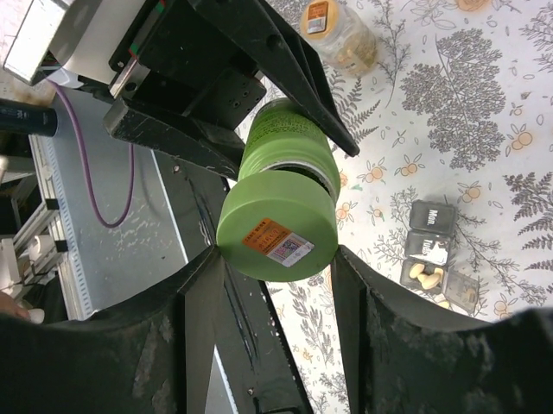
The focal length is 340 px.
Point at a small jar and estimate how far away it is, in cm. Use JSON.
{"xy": [331, 26], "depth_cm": 28.8}
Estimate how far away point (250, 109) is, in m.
0.242
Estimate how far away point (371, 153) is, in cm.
36.7
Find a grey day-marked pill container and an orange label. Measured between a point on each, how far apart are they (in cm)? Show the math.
Grey day-marked pill container: pixel (435, 217), depth ≈ 31.1 cm
Orange label: pixel (268, 233), depth ≈ 13.0 cm
Gap across the image ≈ 14.8 cm
Depth gap = 31.1 − 13.0 = 18.1 cm
Straight-line distance = √(gap across the image² + depth gap²) = √(14.8² + 18.1²) = 23.4 cm
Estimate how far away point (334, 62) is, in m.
0.329
